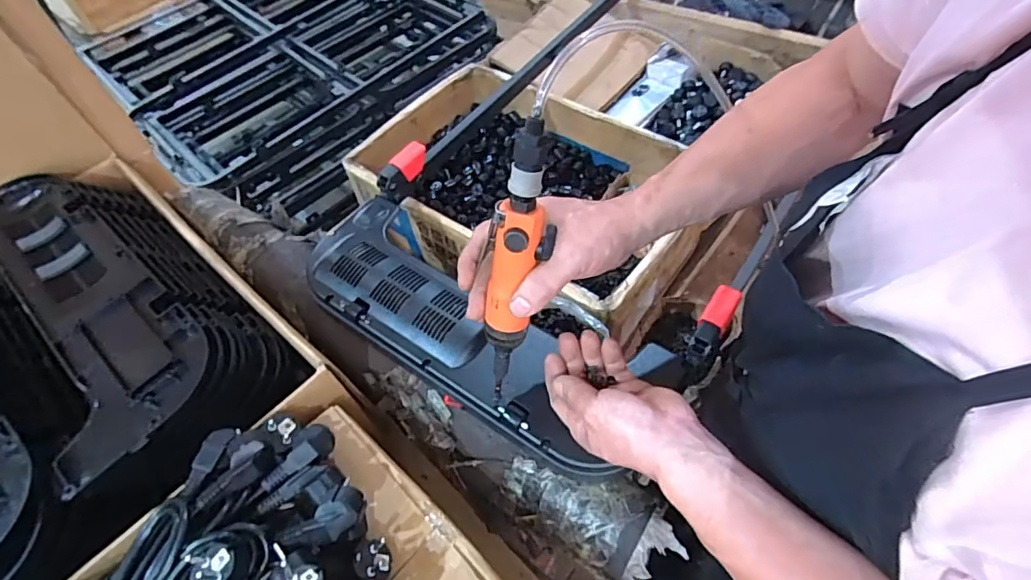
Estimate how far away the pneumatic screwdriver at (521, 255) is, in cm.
45.5
